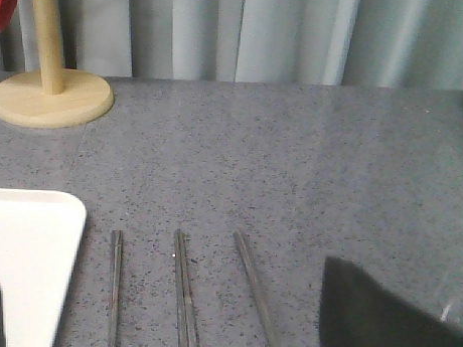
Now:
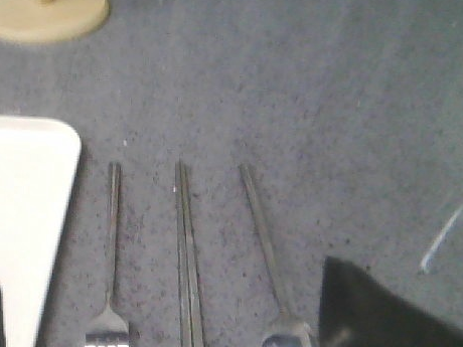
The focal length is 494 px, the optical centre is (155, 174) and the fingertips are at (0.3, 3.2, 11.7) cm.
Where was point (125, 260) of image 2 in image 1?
[127, 320]
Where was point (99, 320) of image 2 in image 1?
out of view
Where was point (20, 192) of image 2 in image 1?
[28, 257]
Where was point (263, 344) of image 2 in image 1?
out of view
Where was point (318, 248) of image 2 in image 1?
[311, 310]
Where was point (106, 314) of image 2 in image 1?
out of view
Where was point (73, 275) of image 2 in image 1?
[77, 334]
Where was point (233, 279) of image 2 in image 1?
[230, 338]
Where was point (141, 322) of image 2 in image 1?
out of view
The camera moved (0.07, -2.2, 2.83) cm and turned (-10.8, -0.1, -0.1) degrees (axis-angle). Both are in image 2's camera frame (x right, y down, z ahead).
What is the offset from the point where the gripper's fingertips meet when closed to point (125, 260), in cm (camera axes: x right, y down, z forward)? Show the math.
Match in image 1: (127, 320)
Lens distortion: small
Without the rotation = (127, 320) rotated by (10.8, 0.1, 0.1) degrees = (129, 223)
Parallax in y = 223 − 260 = -37 px
Pixels from centre = 223 − 174 = 49 px
Depth = (focal length × move down − pixels from centre × move ahead) / parallax = (494 × (-2.2) − 49 × 2.83) / (-37) = (-1086.8 − 138.67) / (-37) = -1225.47 / (-37) = 33.1 cm
Right of the camera = (x − centre x) × depth / focal length = (125 − 155) × 33.1 / 494 = -2.0 cm
Down from the camera = (y − centre y) × depth / focal length = (260 − 174) × 33.1 / 494 = 5.8 cm
Offset = (right, down, depth) − fingertips = (-2.0, 5.8, 33.1) − (0.3, 3.2, 11.7) = (-2.3, 2.6, 21.4) cm
Would closing now pinch that exact spot? no
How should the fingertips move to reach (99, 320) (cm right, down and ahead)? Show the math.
Match in image 1: out of view, so can't triangulate
Depth by eye ≈ 29.0 cm
Right of the camera = (x − centre x) × depth / focal length = (99 − 155) × 29.0 / 494 = -3.3 cm
Down from the camera = (y − centre y) × depth / focal length = (320 − 174) × 29.0 / 494 = 8.6 cm
Offset = (right, down, depth) − fingertips = (-3.3, 8.6, 29.0) − (0.3, 3.2, 11.7) = (-3.6, 5.4, 17.3) cm
Would closing now pinch that exact spot? no
